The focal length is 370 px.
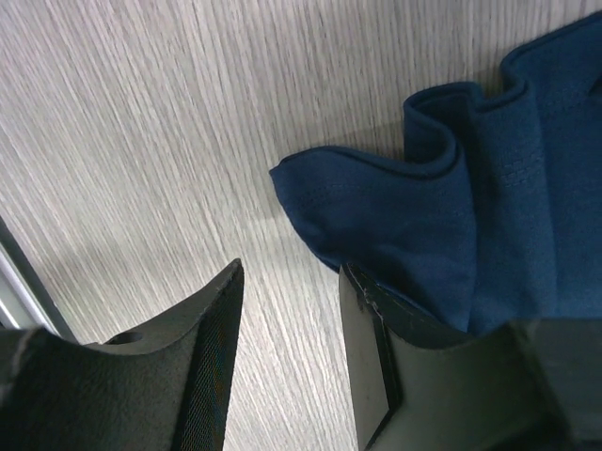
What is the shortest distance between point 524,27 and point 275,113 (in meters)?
0.09

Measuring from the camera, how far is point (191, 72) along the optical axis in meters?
0.14

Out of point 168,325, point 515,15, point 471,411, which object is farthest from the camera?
point 515,15

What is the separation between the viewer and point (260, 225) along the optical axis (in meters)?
0.17

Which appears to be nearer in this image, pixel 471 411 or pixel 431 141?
pixel 471 411

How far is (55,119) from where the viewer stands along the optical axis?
16.3 centimetres

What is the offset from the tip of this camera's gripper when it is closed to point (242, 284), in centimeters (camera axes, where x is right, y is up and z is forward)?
(-2.1, -0.5, 0.4)

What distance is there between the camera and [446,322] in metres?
0.15

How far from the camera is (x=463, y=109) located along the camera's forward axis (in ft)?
0.39

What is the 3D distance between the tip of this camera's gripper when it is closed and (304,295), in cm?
3.7

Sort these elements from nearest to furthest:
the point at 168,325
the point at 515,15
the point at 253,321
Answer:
1. the point at 168,325
2. the point at 515,15
3. the point at 253,321

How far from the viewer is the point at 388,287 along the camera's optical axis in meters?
0.15

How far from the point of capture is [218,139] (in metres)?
0.15

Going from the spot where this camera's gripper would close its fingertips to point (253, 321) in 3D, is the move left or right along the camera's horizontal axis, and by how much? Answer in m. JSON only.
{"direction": "left", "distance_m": 0.022}

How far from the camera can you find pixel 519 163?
0.346 ft

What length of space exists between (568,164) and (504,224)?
0.04 metres

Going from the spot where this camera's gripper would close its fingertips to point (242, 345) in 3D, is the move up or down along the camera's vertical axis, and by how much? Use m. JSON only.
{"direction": "down", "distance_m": 0.048}

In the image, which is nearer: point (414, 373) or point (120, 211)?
point (414, 373)

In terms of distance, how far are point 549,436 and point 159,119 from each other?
0.16 metres

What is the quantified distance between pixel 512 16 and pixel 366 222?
83mm

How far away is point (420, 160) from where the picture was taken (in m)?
0.13

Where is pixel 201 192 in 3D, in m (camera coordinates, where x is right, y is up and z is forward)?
(-0.045, 0.016, 0.167)

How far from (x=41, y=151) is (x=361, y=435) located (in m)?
0.18

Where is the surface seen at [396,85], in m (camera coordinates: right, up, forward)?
(0.034, 0.051, 0.133)

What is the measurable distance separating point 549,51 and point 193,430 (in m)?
0.15

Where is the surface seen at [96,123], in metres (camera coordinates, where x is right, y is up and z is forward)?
(-0.090, 0.046, 0.160)
